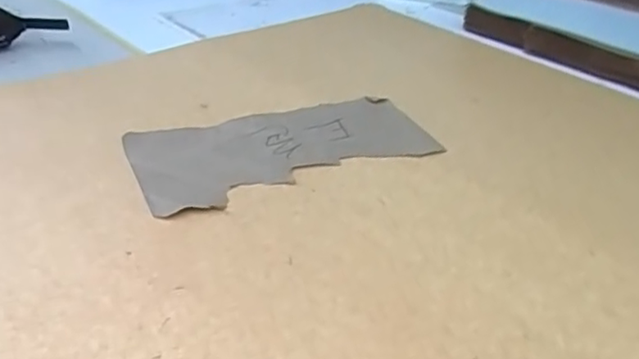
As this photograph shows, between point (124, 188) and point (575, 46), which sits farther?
point (575, 46)

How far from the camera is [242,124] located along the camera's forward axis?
621 millimetres

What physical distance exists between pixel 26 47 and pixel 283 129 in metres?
0.412

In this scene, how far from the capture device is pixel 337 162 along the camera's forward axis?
1.890 ft

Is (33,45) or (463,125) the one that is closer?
(463,125)

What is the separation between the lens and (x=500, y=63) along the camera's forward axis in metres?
0.850

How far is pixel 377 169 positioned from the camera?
1.874 ft

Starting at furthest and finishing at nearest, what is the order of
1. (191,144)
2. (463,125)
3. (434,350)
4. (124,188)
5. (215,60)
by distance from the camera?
(215,60) > (463,125) > (191,144) > (124,188) > (434,350)

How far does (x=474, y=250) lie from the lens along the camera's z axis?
0.472m

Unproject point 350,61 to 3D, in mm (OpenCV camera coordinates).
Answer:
(43, -165, 838)

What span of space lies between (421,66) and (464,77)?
6.4 centimetres

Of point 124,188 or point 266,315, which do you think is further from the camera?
point 124,188

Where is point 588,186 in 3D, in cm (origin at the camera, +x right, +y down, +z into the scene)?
(25.9, 0.7, 57.2)

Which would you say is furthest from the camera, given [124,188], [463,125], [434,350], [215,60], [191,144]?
[215,60]

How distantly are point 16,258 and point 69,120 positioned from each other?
9.28 inches

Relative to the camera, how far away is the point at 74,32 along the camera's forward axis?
808 millimetres

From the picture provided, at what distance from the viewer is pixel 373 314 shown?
0.407m

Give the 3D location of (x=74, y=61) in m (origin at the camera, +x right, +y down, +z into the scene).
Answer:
(-0.329, -0.158, 0.801)

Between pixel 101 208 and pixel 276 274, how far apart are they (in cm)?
16.3

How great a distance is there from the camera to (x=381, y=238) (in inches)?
18.94

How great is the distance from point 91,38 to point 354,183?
0.482 m

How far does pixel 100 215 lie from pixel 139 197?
0.120 ft

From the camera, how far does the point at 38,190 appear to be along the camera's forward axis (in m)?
0.508
